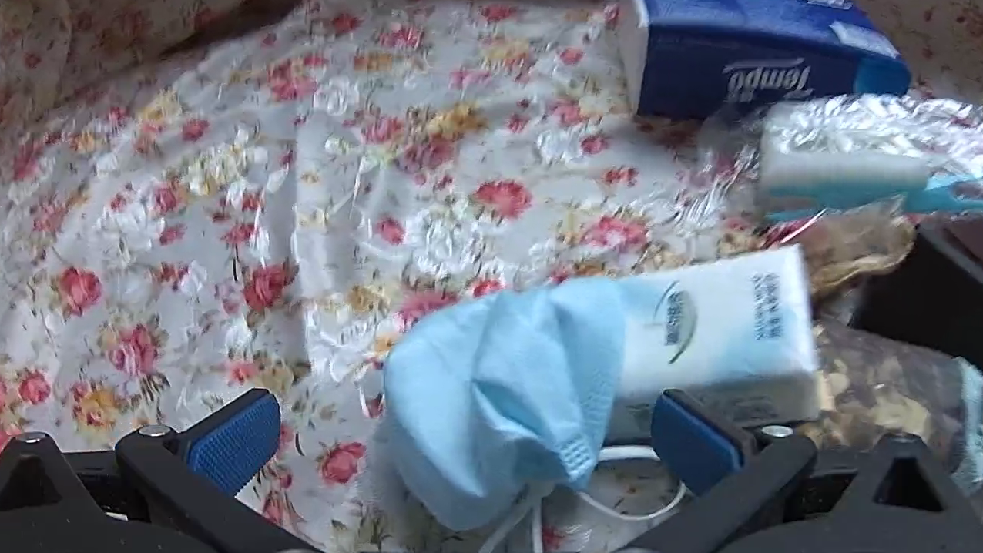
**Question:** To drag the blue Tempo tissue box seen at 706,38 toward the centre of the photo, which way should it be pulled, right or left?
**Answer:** left

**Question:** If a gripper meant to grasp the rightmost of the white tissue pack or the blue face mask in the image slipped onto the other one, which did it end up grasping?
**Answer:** the blue face mask

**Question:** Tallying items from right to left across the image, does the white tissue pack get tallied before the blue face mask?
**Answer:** yes

